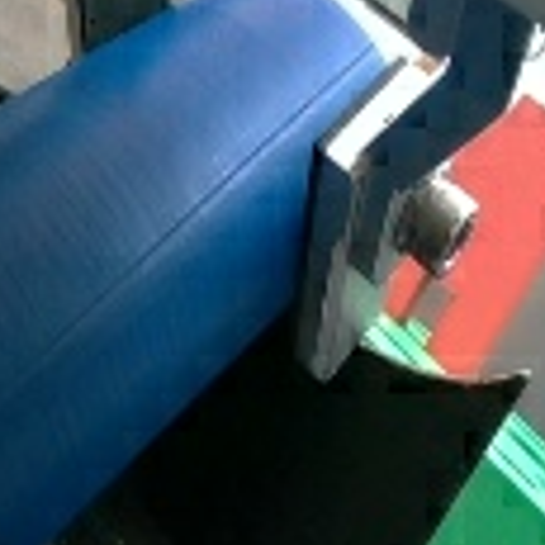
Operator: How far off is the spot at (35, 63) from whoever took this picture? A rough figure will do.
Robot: 0.43 m
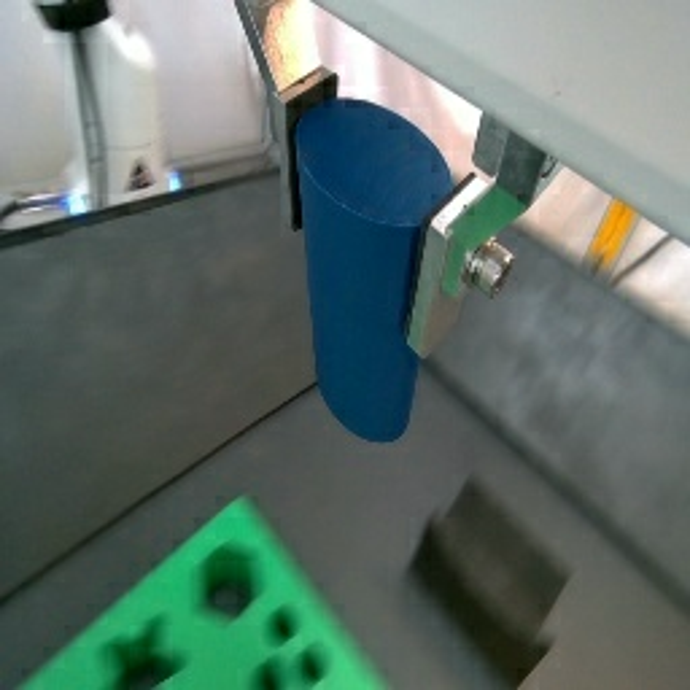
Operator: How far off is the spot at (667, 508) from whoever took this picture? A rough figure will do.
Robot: 0.48 m
